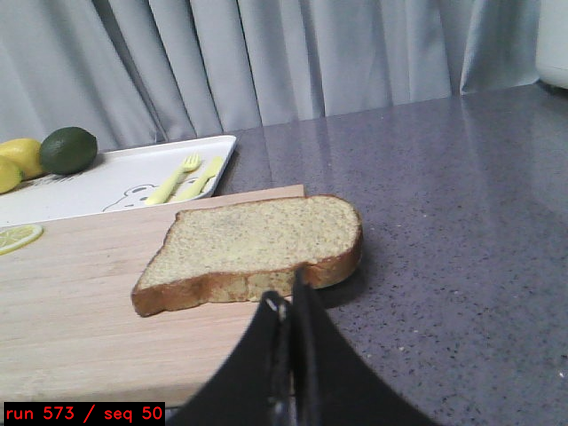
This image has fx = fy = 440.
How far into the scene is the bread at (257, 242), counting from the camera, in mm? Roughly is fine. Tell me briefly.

Approximately 288 mm.

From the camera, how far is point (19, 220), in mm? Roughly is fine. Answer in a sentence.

Point (19, 220) sits about 507 mm away.

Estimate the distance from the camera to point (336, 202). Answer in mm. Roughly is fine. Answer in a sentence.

That's 327 mm.

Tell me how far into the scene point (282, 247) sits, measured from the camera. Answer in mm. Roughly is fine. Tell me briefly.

277 mm or so.

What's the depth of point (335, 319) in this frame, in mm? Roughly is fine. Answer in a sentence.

The depth is 258 mm.

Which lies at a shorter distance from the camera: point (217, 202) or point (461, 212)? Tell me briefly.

Point (461, 212).

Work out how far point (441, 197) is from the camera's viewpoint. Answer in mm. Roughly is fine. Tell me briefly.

387 mm from the camera.

